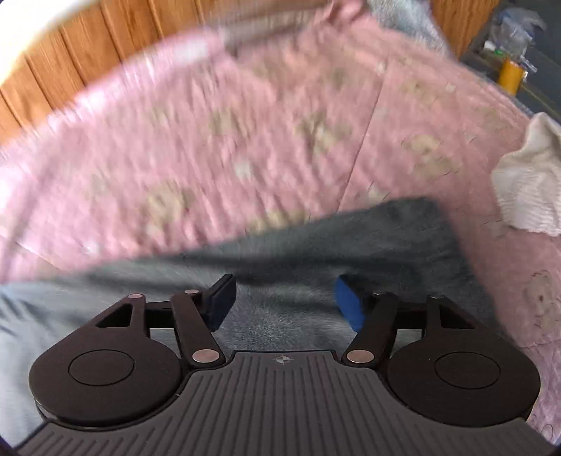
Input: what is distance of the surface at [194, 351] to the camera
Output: 6.0 centimetres
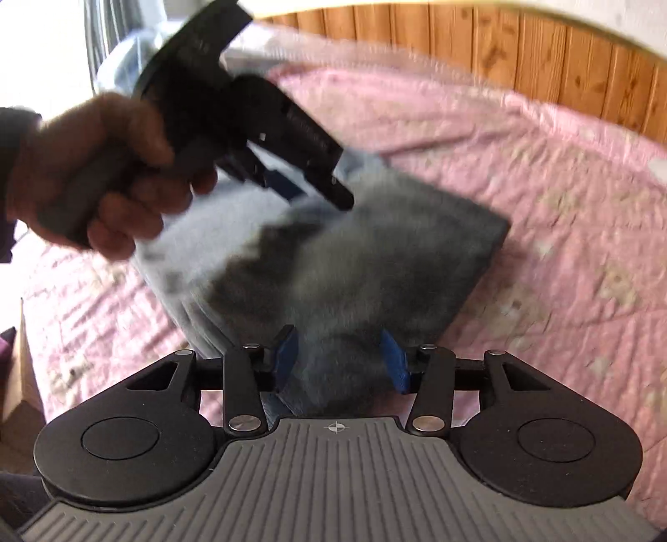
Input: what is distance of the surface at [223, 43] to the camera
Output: 14.0 centimetres
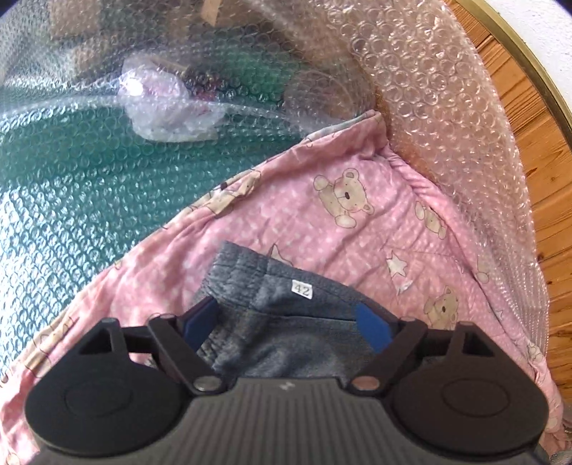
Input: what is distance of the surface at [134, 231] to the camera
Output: 17.3 centimetres
